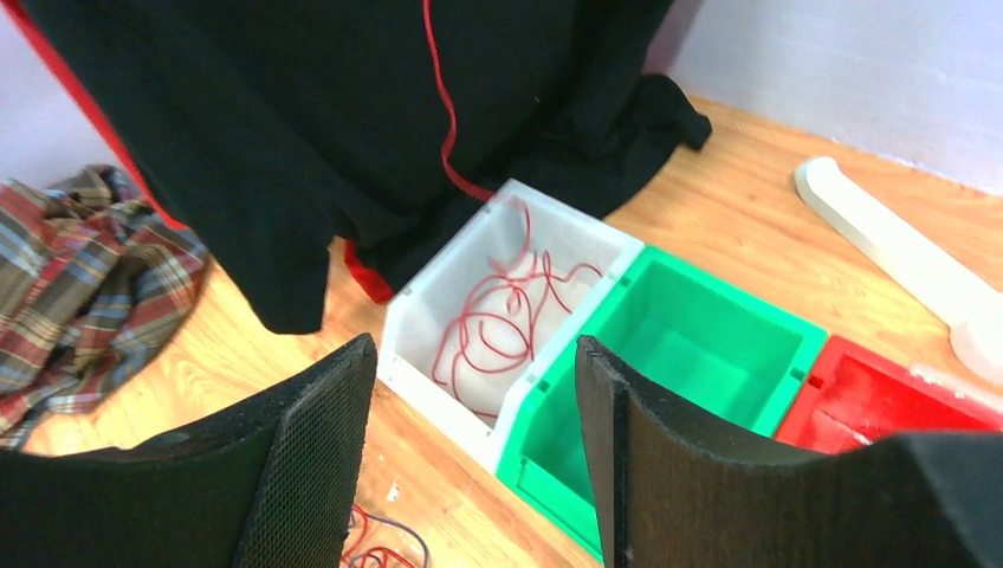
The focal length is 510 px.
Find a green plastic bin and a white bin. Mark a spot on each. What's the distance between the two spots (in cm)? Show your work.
Green plastic bin: pixel (719, 346), depth ≈ 36.3 cm
White bin: pixel (580, 239), depth ≈ 38.1 cm
Offset in the image plane ≈ 12.4 cm
Depth offset = 38.1 - 36.3 = 1.8 cm
Total distance = √(offset in the image plane² + depth offset²) = √(12.4² + 1.8²) = 12.5 cm
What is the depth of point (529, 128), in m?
0.479
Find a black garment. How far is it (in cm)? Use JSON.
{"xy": [266, 97], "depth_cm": 25.5}
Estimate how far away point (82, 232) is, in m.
0.448
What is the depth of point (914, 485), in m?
0.032
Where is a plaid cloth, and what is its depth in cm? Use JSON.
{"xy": [102, 272], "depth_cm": 44.0}
